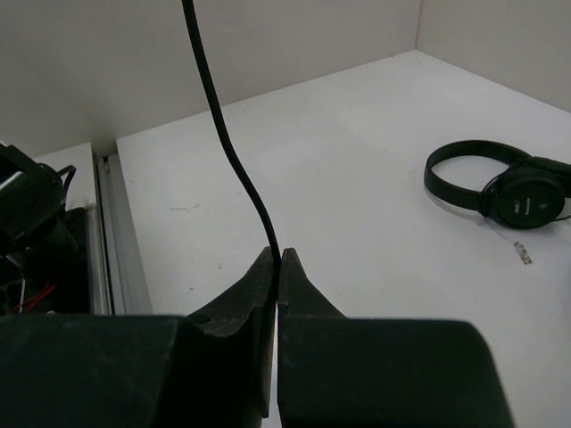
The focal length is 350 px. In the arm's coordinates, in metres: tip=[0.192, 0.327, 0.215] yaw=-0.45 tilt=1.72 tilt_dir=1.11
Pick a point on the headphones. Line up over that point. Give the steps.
Headphones: pixel (524, 198)
Spot straight below the gripper: (311, 419)
Offset right in the image ≈ 0.241 m
Offset up in the image ≈ 0.194 m
Image right, in the arm's axes = (cos(yaw), sin(yaw)) = (cos(-0.45), sin(-0.45)) = (0.900, -0.435)
Image up, in the arm's axes = (-sin(yaw), cos(yaw)) = (0.435, 0.900)
Move = offset right * image right + offset up * image up = 0.241 * (0.900, -0.435) + 0.194 * (0.435, 0.900) = (0.301, 0.070) m
Target = tip + move = (0.192, 0.327) + (0.301, 0.070) = (0.493, 0.397) m
Length of the move = sqrt(0.301^2 + 0.070^2) = 0.309 m
Lined up before the move (within 0.02 m)? 0.309 >= 0.02, so no
